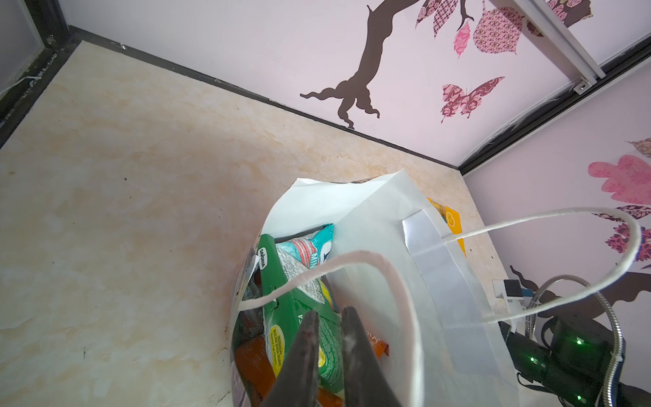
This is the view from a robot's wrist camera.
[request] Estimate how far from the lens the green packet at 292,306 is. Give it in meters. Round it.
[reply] 0.19 meters.
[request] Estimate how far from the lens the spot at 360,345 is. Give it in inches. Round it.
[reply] 3 inches.
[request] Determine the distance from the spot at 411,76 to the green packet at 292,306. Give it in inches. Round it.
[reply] 24 inches.
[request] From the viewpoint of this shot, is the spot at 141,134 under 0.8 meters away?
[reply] Yes.
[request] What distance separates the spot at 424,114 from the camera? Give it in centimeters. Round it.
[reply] 72 centimeters.
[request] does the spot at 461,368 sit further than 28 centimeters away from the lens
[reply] No.
